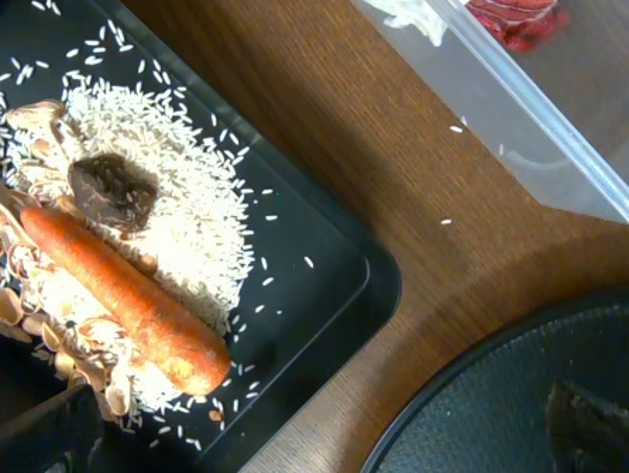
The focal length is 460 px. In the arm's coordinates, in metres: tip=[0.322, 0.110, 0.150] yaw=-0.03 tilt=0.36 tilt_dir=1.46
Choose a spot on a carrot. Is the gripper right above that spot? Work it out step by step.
Carrot: pixel (123, 295)
Going straight down, the gripper lands at: (317, 280)
Error right in the picture ≈ -0.095 m
Error up in the picture ≈ -0.003 m
Picture right, in the arm's axes = (cos(yaw), sin(yaw)) = (cos(-0.03), sin(-0.03)) = (1.000, -0.030)
Picture up, in the arm's axes = (-sin(yaw), cos(yaw)) = (0.030, 1.000)
Move = error right * picture right + error up * picture up = -0.095 * (1.000, -0.030) + (-0.003) * (0.030, 1.000) = (-0.095, 0.000) m
Target = tip + move = (0.322, 0.110) + (-0.095, 0.000) = (0.227, 0.110) m
Distance to move = sqrt((-0.095)^2 + 0.000^2) = 0.095 m
Lined up (within 0.02 m)? 0.095 >= 0.02, so no
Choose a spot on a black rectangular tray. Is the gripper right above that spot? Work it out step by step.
Black rectangular tray: pixel (340, 259)
Going straight down, the gripper lands at: (317, 280)
Error right in the picture ≈ 0.013 m
Error up in the picture ≈ 0.012 m
Picture right, in the arm's axes = (cos(yaw), sin(yaw)) = (cos(-0.03), sin(-0.03)) = (1.000, -0.030)
Picture up, in the arm's axes = (-sin(yaw), cos(yaw)) = (0.030, 1.000)
Move = error right * picture right + error up * picture up = 0.013 * (1.000, -0.030) + 0.012 * (0.030, 1.000) = (0.013, 0.012) m
Target = tip + move = (0.322, 0.110) + (0.013, 0.012) = (0.335, 0.122) m
Distance to move = sqrt(0.013^2 + 0.012^2) = 0.018 m
Lined up (within 0.02 m)? 0.018 < 0.02, so yes
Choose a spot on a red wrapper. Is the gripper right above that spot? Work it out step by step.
Red wrapper: pixel (516, 12)
Going straight down, the gripper lands at: (317, 280)
Error right in the picture ≈ 0.098 m
Error up in the picture ≈ 0.137 m
Picture right, in the arm's axes = (cos(yaw), sin(yaw)) = (cos(-0.03), sin(-0.03)) = (1.000, -0.030)
Picture up, in the arm's axes = (-sin(yaw), cos(yaw)) = (0.030, 1.000)
Move = error right * picture right + error up * picture up = 0.098 * (1.000, -0.030) + 0.137 * (0.030, 1.000) = (0.102, 0.134) m
Target = tip + move = (0.322, 0.110) + (0.102, 0.134) = (0.424, 0.244) m
Distance to move = sqrt(0.102^2 + 0.134^2) = 0.168 m
Lined up (within 0.02 m)? 0.168 >= 0.02, so no
